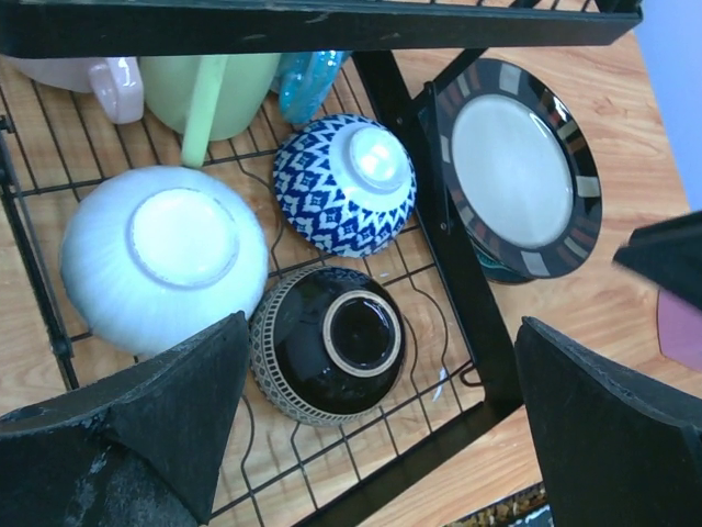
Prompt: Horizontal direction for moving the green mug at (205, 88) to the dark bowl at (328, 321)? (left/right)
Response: Right

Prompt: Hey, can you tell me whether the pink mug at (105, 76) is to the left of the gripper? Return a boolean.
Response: True

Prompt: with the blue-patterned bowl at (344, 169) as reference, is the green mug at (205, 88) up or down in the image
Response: Up

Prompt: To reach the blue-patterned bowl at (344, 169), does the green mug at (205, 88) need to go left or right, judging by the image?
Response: Right

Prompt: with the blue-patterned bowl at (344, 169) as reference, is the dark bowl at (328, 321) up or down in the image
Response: Down

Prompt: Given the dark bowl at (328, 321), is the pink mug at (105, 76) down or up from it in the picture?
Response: Up

